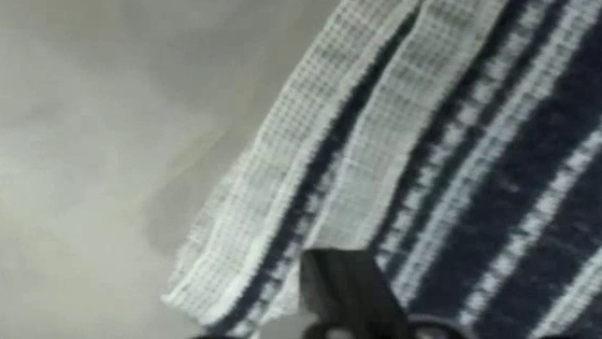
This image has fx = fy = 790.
In camera coordinates, the white hem at 373,113 has a depth of 18.4 cm.
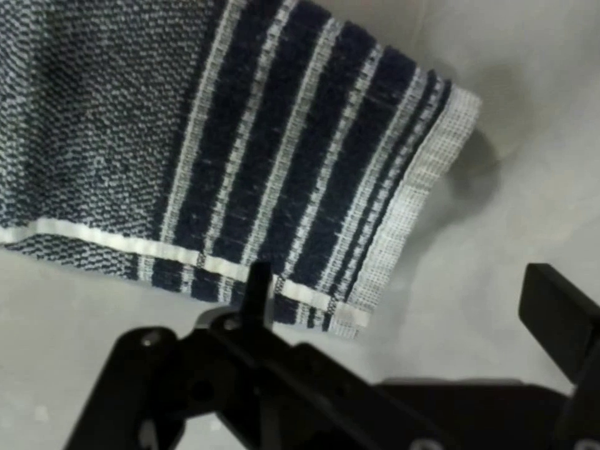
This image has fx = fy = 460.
In camera coordinates, point 303,389 has a depth of 8.5 cm.
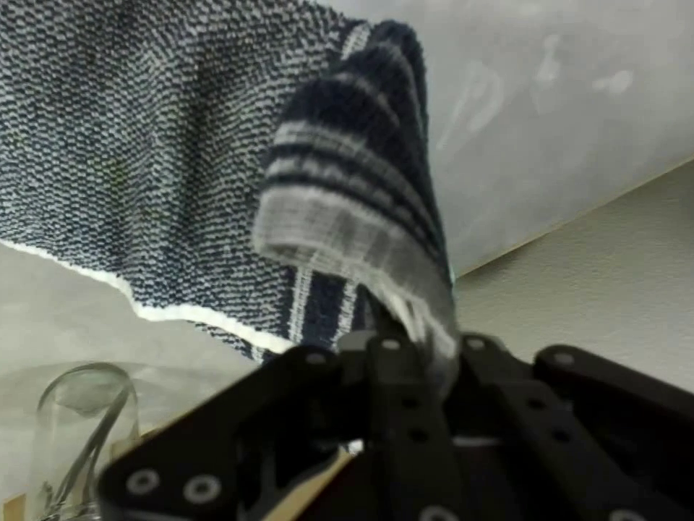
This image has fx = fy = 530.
In camera coordinates, point 595,260 has a depth of 55.0 cm.
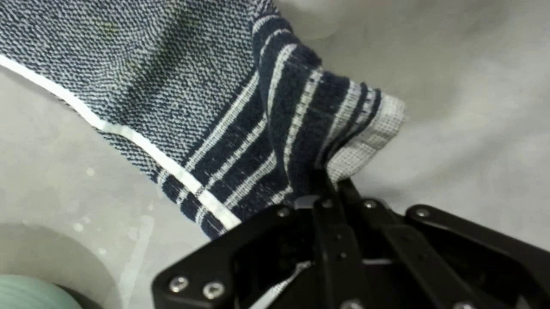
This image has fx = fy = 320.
In camera coordinates, the towel at 180,73 has a depth of 21.5 cm.
